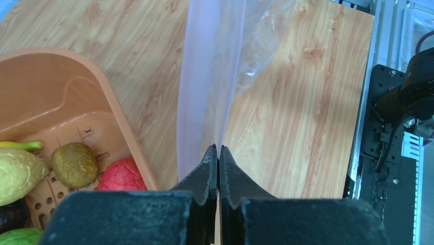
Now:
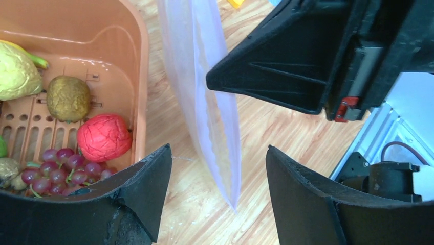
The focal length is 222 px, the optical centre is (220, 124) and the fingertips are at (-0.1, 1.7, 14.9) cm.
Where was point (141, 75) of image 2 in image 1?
[115, 113]
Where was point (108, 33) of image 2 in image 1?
[71, 87]
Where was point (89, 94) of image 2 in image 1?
[90, 151]
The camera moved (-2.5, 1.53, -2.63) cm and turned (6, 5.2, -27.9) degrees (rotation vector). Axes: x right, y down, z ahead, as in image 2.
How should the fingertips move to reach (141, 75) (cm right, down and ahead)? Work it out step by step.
In image 1: (115, 113)
Lens distortion: small
Corrected for the turn = (115, 113) rotated by (-6, -5.2, 27.9) degrees = (104, 81)
Parallax in x = 104 - 141 = -37 px
Pixels from centre = 104 - 220 = -116 px
Depth = (focal length * move right - pixels from centre * move ahead) / parallax = (222 * (-2.5) - (-116) * (-2.63)) / (-37) = (-555 - 305.08) / (-37) = -860.08 / (-37) = 23.2 cm
Right of the camera ~ -8.4 cm
Down from the camera ~ -5.2 cm
Offset = (right, down, depth) - fingertips = (-8.4, -5.2, 23.2) - (-0.1, 1.7, 14.9) = (-8.3, -6.9, 8.3) cm
If I closed now, would that point be between the fingertips? no
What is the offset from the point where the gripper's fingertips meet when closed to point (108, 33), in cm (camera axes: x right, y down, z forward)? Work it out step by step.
In image 1: (71, 87)
Lens distortion: small
Corrected for the turn = (71, 87) rotated by (-6, -5.2, 27.9) degrees = (77, 36)
Parallax in x = 77 - 108 = -31 px
Pixels from centre = 77 - 220 = -143 px
Depth = (focal length * move right - pixels from centre * move ahead) / parallax = (222 * (-2.5) - (-143) * (-2.63)) / (-31) = (-555 - 376.09) / (-31) = -931.09 / (-31) = 30.0 cm
Right of the camera ~ -15.4 cm
Down from the camera ~ -12.5 cm
Offset = (right, down, depth) - fingertips = (-15.4, -12.5, 30.0) - (-0.1, 1.7, 14.9) = (-15.3, -14.2, 15.1) cm
If I closed now, would that point be between the fingertips? no
